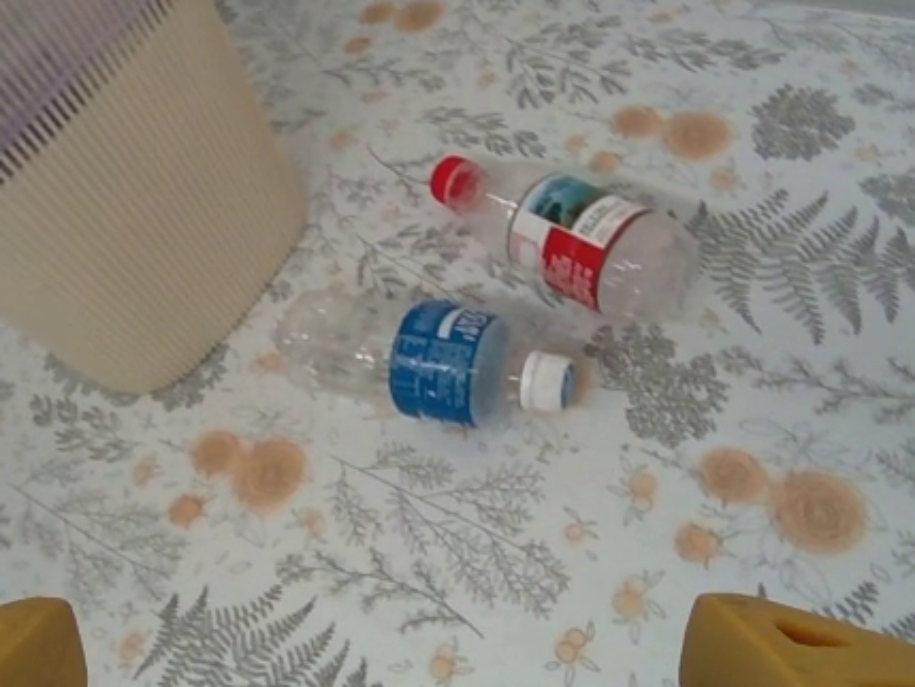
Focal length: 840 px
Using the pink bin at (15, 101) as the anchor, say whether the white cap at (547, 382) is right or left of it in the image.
right

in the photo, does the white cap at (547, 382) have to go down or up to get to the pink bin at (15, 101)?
up

